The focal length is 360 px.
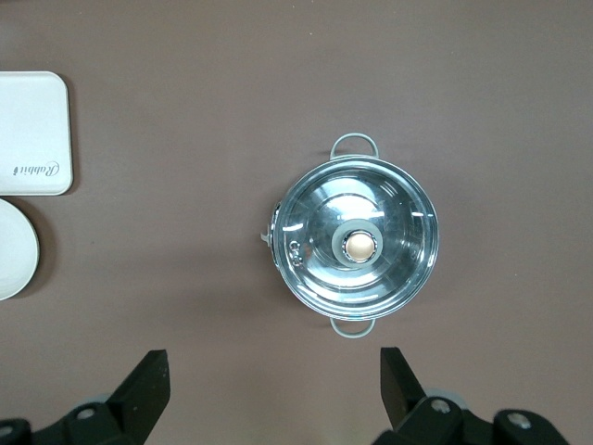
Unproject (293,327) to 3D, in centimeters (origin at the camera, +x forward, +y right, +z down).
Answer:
(67.7, -1.0, 19.6)

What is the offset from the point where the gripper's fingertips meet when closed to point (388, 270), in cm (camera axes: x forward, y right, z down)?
(42.4, 15.8, 1.6)

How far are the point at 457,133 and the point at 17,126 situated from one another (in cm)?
79.5

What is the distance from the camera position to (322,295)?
0.561 m

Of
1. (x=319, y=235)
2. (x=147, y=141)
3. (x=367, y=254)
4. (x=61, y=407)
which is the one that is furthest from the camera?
(x=61, y=407)

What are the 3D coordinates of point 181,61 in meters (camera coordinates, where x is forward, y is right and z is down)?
(0.632, -0.209, -0.288)

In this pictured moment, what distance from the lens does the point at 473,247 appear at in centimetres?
65.0

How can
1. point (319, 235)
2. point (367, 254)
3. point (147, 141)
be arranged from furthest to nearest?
point (147, 141)
point (319, 235)
point (367, 254)

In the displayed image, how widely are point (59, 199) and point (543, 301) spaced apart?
0.919m

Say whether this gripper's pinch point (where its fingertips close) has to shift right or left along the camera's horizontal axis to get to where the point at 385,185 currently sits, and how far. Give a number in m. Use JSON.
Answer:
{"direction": "right", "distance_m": 0.148}

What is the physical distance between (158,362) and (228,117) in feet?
1.844

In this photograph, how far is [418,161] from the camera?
637 mm

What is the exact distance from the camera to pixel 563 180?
2.076 ft

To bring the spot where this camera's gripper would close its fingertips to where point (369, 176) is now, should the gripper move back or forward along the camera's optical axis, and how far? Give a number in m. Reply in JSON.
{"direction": "forward", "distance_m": 0.397}

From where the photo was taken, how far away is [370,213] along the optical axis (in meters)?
0.614

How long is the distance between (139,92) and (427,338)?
0.696 m

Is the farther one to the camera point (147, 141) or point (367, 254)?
point (147, 141)

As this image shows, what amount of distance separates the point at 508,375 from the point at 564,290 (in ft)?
0.625

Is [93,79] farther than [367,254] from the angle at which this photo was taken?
Yes

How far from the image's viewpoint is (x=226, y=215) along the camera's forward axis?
65.9 centimetres

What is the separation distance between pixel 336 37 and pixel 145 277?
1.832 ft

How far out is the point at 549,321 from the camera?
2.165ft

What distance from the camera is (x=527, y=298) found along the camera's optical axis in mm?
657

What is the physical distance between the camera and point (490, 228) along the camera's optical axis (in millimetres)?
646

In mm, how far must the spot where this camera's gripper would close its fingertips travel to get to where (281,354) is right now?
553

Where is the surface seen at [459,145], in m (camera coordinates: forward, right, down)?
(0.632, 0.284, -0.140)
